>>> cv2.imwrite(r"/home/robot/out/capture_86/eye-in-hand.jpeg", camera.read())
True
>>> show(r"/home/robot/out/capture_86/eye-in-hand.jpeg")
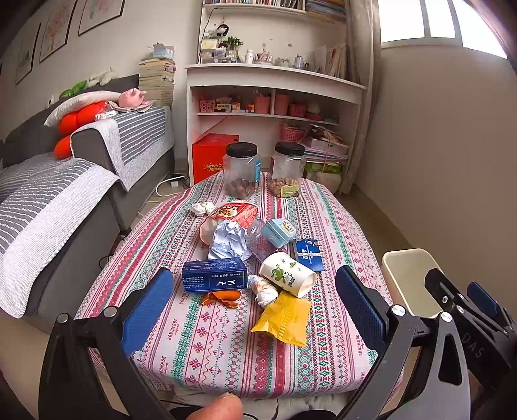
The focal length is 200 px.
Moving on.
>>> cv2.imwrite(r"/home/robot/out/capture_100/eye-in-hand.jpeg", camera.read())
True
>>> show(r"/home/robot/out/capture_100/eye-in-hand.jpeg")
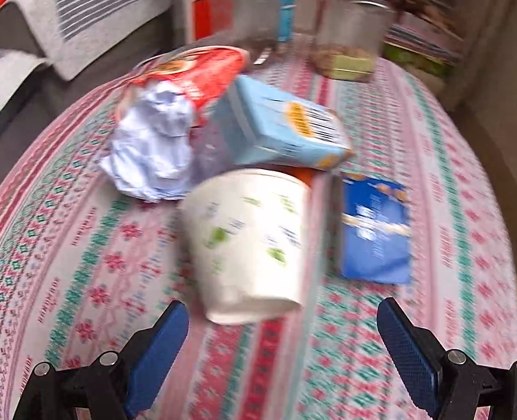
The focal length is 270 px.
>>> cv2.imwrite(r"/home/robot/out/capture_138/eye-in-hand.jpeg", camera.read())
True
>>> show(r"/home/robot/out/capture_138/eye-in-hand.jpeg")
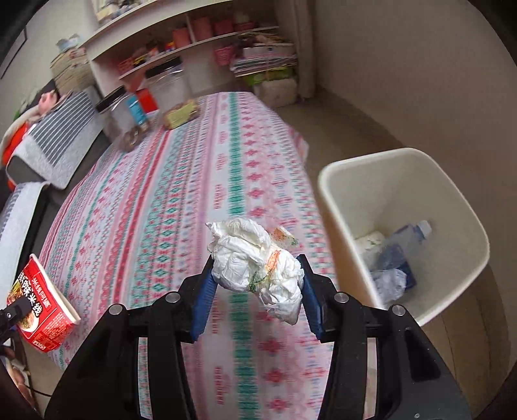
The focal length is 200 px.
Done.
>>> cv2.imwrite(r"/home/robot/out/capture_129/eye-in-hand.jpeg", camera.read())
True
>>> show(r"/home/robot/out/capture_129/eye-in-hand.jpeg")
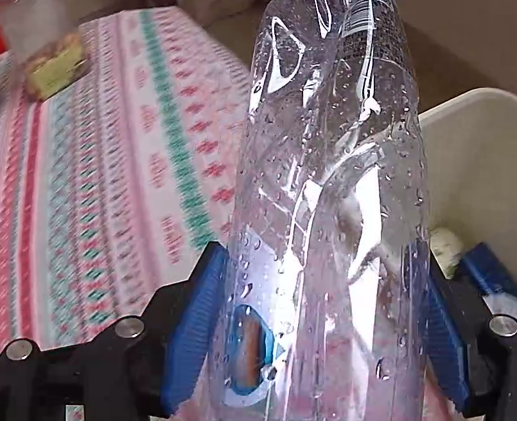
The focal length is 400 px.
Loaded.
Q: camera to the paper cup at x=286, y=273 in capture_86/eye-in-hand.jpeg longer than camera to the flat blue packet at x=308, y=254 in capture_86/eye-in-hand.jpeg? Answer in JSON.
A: {"answer": false}
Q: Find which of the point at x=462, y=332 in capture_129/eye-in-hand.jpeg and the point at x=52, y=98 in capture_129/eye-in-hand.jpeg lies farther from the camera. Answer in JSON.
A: {"answer": "point at x=52, y=98 in capture_129/eye-in-hand.jpeg"}
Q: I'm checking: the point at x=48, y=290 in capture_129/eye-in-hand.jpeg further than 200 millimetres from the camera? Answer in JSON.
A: {"answer": true}
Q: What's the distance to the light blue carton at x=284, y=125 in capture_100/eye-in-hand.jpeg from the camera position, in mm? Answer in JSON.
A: {"answer_mm": 155}
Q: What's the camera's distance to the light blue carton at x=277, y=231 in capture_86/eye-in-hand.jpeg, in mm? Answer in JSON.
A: {"answer_mm": 371}
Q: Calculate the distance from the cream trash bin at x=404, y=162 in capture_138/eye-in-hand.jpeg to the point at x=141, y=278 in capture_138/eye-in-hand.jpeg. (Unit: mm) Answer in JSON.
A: {"answer_mm": 429}
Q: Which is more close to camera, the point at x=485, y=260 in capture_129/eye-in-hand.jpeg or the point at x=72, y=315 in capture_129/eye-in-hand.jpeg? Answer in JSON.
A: {"answer": "point at x=72, y=315 in capture_129/eye-in-hand.jpeg"}
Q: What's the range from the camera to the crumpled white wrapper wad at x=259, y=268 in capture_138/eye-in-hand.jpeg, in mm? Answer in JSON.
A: {"answer_mm": 94}
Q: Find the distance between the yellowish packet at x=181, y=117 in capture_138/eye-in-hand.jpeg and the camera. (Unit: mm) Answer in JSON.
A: {"answer_mm": 409}
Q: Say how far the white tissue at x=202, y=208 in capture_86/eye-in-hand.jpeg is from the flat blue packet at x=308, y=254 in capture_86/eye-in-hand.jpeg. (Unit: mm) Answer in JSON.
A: {"answer_mm": 299}
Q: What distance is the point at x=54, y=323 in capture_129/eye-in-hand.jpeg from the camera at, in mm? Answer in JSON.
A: {"answer_mm": 261}
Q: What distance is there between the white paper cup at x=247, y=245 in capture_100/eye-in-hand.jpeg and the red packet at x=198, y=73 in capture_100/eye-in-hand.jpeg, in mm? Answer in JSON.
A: {"answer_mm": 153}
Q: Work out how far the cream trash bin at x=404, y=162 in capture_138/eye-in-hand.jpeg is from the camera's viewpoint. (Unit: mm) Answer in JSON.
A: {"answer_mm": 268}
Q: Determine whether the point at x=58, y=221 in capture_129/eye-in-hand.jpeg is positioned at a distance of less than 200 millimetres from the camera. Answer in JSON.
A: {"answer": false}
